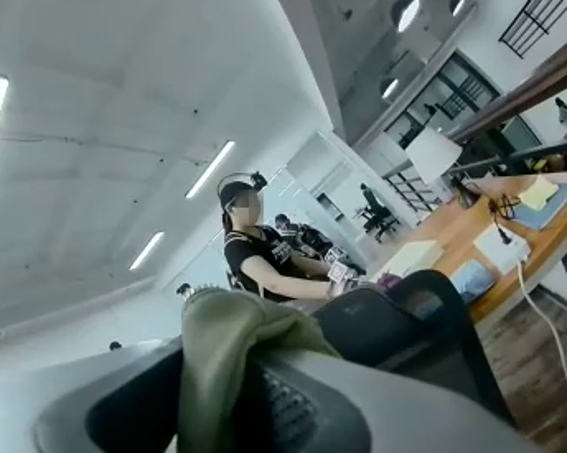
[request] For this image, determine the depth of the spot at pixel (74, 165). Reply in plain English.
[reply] The spot at pixel (74, 165) lies at roughly 2.48 m from the camera.
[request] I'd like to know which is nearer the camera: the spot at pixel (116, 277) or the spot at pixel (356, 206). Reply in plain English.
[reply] When the spot at pixel (116, 277) and the spot at pixel (356, 206) are compared by distance to the camera, the closer is the spot at pixel (116, 277).
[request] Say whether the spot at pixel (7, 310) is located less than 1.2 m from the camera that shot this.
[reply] No
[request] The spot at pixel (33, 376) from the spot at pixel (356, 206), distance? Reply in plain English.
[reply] Taking depth into account, the spot at pixel (33, 376) and the spot at pixel (356, 206) are 6.05 m apart.
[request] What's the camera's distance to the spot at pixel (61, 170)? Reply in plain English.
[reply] The spot at pixel (61, 170) has a depth from the camera of 2.35 m.
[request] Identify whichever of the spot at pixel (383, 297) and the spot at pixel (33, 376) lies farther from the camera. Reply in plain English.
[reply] Of the spot at pixel (383, 297) and the spot at pixel (33, 376), the camera is farther from the spot at pixel (383, 297).
